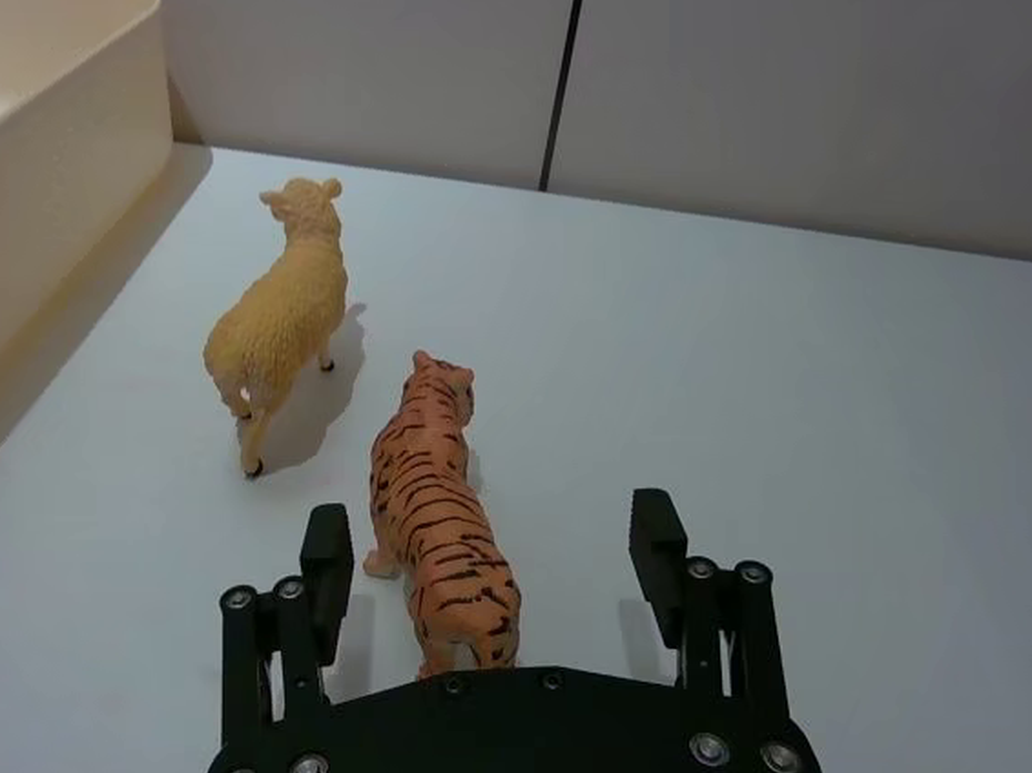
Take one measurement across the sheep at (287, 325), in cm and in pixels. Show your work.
Actual size ≈ 3.2 cm
Edges: (233, 305), (328, 341)
Apparent size = sqrt((328 - 233)^2 + (341 - 305)^2) = 102 px
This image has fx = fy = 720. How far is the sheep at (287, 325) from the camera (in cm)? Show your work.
Depth = focal length * actual size / apparent size = 720 * 3.2 / 102 = 22.6 cm
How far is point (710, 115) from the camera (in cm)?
36.8
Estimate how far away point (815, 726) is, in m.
0.193
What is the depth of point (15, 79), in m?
0.365
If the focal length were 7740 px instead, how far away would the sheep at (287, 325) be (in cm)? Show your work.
Depth = focal length * actual size / apparent size = 7740 * 3.2 / 102 = 242.8 cm
